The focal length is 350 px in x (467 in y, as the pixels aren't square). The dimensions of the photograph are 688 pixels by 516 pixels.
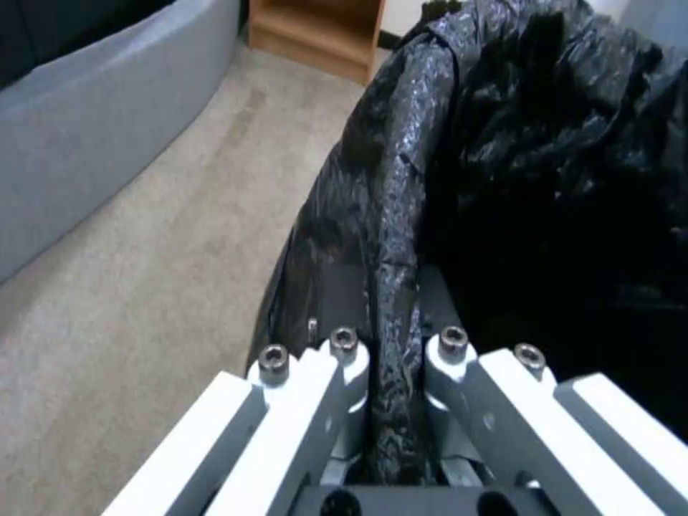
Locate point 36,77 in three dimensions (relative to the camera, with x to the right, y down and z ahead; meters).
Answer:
(-0.417, -0.182, 0.466)

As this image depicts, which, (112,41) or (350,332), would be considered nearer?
(350,332)

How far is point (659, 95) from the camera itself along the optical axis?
6.18 inches

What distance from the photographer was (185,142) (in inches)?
29.92

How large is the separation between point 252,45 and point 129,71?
0.582 m

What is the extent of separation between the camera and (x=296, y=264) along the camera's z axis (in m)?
0.140

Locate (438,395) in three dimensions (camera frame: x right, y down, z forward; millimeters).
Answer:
(24, 27, 90)

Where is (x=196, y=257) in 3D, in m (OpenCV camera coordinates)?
(-0.253, 0.001, 0.594)

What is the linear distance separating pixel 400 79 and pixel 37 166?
0.577 meters

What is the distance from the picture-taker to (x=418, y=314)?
9.9 cm

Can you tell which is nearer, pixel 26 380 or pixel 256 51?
pixel 26 380

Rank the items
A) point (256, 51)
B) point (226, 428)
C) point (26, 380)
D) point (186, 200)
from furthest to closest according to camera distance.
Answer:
1. point (256, 51)
2. point (186, 200)
3. point (26, 380)
4. point (226, 428)

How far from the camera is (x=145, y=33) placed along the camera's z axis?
0.616 meters

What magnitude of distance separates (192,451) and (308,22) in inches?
48.87

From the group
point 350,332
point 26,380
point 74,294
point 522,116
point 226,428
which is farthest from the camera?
point 74,294

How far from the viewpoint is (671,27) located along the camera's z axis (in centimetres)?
108.7

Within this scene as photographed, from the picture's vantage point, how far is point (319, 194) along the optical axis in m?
0.142

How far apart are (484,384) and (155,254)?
2.005 feet

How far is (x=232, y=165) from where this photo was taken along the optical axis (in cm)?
75.3

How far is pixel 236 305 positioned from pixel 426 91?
49.6 cm

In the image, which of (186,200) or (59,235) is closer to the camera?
(59,235)

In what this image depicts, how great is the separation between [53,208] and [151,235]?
135mm

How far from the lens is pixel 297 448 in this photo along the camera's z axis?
6.4 centimetres
